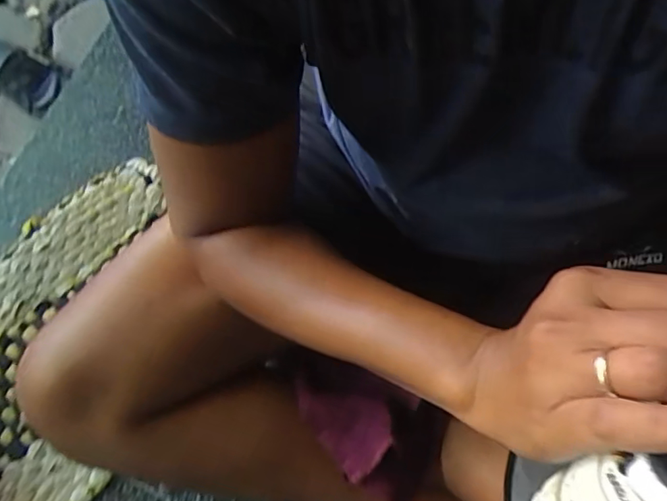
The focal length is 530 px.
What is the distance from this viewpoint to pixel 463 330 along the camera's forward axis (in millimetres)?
303

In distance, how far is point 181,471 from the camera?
1.501 feet

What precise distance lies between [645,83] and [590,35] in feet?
0.124

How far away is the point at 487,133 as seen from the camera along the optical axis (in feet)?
1.081

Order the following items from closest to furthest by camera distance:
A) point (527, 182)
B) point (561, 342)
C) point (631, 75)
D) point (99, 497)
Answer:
1. point (561, 342)
2. point (631, 75)
3. point (527, 182)
4. point (99, 497)

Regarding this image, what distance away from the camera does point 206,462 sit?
46.3 cm

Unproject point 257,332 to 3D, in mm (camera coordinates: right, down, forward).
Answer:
(-72, 77, 500)

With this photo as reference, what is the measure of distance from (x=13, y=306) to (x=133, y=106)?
373mm

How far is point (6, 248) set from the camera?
0.815m

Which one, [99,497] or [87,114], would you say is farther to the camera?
[87,114]

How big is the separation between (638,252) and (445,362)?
27.1 centimetres

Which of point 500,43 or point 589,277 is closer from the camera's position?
point 589,277

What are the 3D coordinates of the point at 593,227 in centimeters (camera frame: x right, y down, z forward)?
(20.4, -1.8, 41.3)

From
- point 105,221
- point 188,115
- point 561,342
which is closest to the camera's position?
point 561,342

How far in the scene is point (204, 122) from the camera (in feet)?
1.073

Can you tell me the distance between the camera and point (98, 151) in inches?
34.73

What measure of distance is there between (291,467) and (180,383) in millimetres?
138

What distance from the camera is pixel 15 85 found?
1024 millimetres

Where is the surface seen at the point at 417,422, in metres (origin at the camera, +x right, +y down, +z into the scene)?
(0.079, 0.162, 0.499)

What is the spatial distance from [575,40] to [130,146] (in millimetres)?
777

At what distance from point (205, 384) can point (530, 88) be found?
34.8cm

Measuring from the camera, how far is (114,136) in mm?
889

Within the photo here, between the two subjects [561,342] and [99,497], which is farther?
[99,497]
